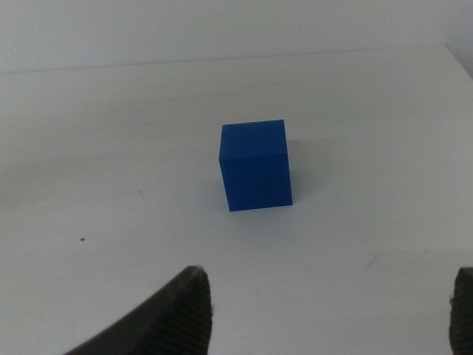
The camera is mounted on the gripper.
How far is the blue cube beyond where the jaws currently end, along the gripper axis (m)? Return JSON.
=> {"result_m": 0.212}
To center the gripper on the blue cube, go left or right? Return JSON.
=> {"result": "left"}
